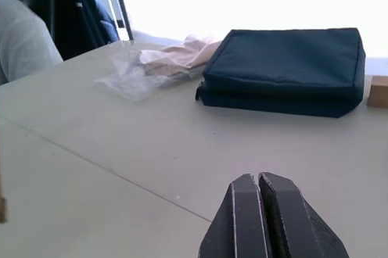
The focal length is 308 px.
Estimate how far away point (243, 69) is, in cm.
46.1
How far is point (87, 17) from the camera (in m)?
0.907
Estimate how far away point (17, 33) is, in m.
0.775
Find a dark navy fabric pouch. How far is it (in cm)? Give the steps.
Position in the image: (289, 69)
Edges: (203, 72), (364, 72)
Span in the image = 364 − 203 = 161 px
Real span ≈ 23.1 cm
Distance from the camera = focal length × real span / span in the image = 308 × 23.1 / 161 = 44.2 cm
